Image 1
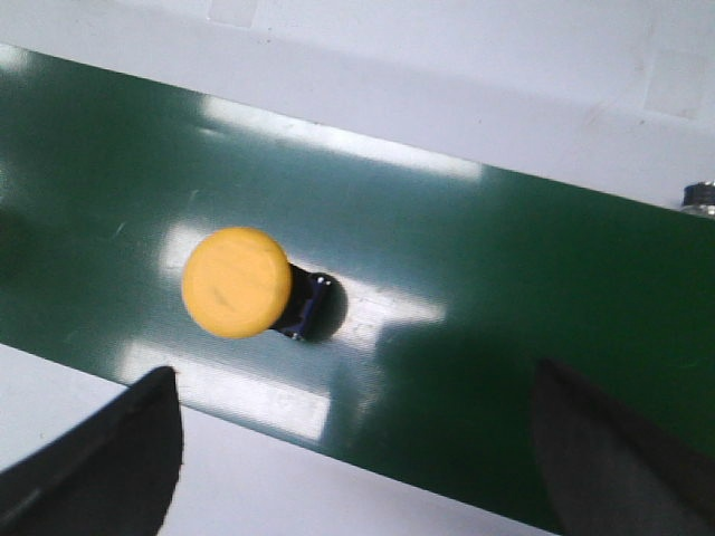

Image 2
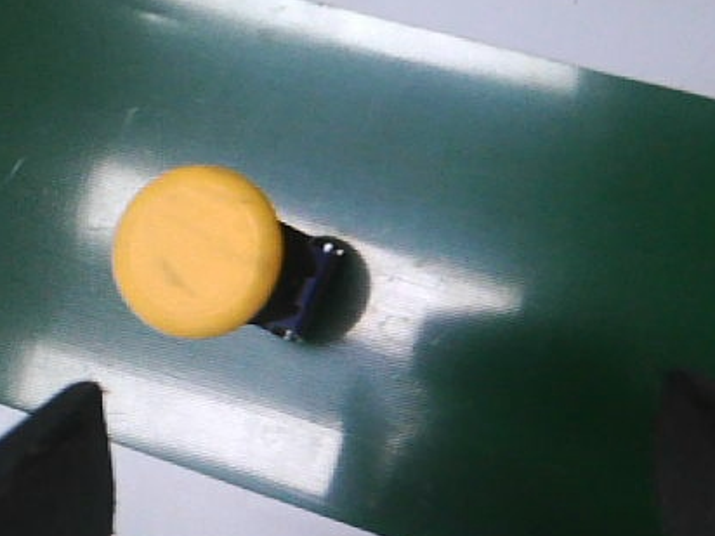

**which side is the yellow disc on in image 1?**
left

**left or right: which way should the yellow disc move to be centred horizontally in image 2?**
right

